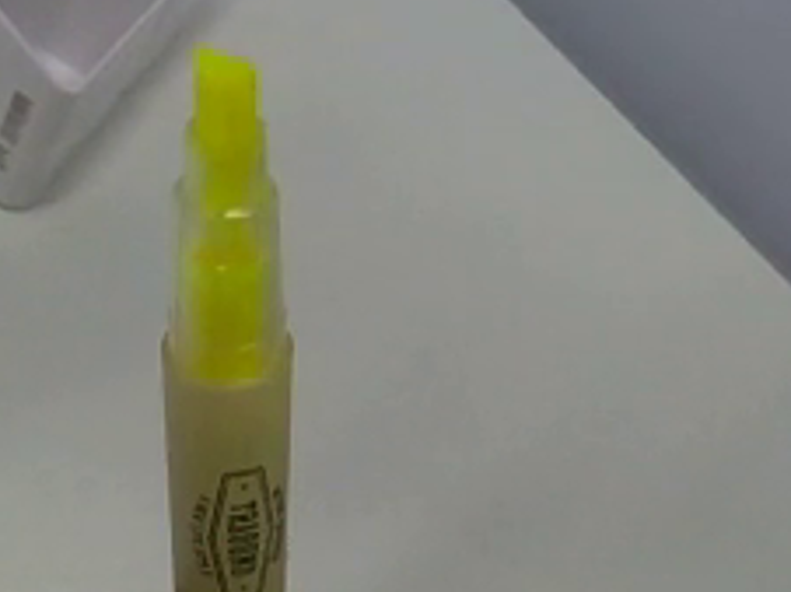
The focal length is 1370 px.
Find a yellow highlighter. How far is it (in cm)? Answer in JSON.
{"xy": [232, 331], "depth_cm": 10.7}
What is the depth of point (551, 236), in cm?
69.7
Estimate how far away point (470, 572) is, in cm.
55.6
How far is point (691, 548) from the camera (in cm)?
61.9
